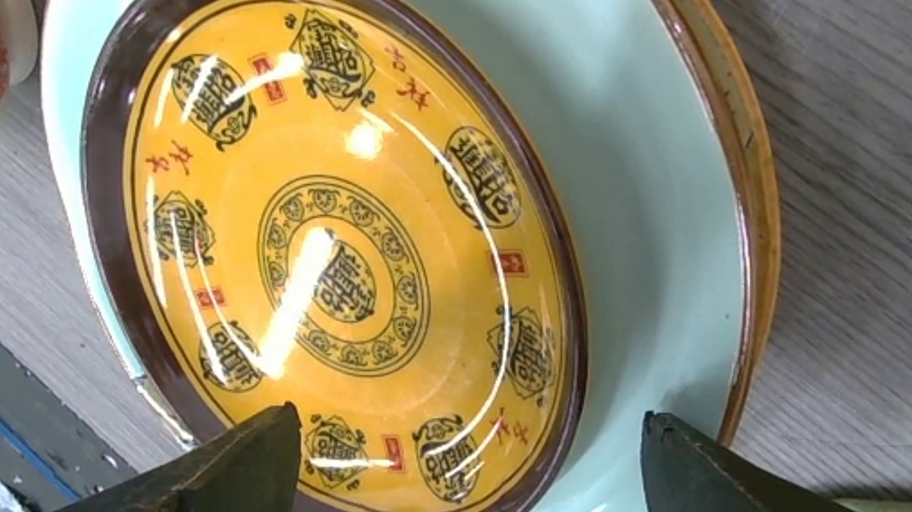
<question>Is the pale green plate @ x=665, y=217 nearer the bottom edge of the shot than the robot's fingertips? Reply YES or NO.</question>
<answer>NO</answer>
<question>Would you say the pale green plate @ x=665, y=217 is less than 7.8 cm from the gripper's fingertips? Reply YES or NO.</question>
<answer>YES</answer>
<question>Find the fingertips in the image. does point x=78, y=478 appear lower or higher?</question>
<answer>lower</answer>
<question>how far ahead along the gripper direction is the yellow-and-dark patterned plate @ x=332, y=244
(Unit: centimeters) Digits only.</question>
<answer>5.1</answer>
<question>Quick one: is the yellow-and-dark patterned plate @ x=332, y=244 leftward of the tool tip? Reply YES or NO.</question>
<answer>YES</answer>
